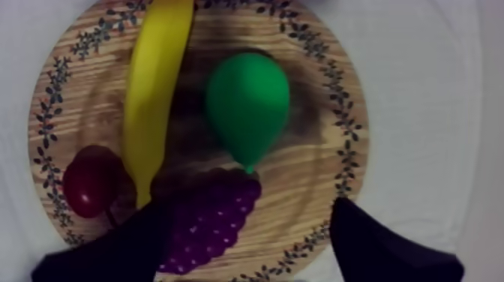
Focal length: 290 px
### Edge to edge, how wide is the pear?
About 62 millimetres.

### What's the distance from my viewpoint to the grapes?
About 214 millimetres.

